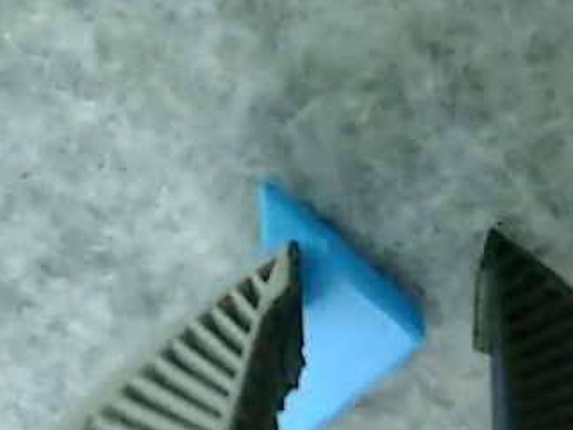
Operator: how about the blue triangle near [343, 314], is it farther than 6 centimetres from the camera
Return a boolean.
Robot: True
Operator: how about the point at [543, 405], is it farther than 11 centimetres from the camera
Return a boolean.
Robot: False
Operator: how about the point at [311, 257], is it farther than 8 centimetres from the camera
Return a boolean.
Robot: True
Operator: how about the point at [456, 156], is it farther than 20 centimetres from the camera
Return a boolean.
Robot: False
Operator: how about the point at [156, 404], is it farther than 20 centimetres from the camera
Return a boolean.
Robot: False
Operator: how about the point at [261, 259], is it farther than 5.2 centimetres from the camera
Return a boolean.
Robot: True
